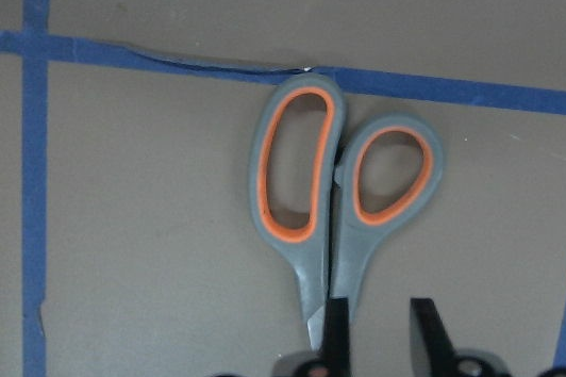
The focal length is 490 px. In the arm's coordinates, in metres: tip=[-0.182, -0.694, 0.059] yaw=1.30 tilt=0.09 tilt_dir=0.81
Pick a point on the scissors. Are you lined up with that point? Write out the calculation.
Scissors: pixel (340, 181)
Going straight down, the gripper lands at: (363, 271)
Offset right in the image ≈ -0.009 m
Offset up in the image ≈ 0.038 m
Image right, in the arm's axes = (cos(yaw), sin(yaw)) = (cos(1.30), sin(1.30)) = (0.267, 0.964)
Image up, in the arm's axes = (-sin(yaw), cos(yaw)) = (-0.964, 0.267)
Move = offset right * image right + offset up * image up = -0.009 * (0.267, 0.964) + 0.038 * (-0.964, 0.267) = (-0.039, 0.001) m
Goal = tip + move = (-0.182, -0.694) + (-0.039, 0.001) = (-0.221, -0.693) m
Distance to move = sqrt((-0.039)^2 + 0.001^2) = 0.039 m
Lined up (within 0.02 m)? 0.039 >= 0.02, so no
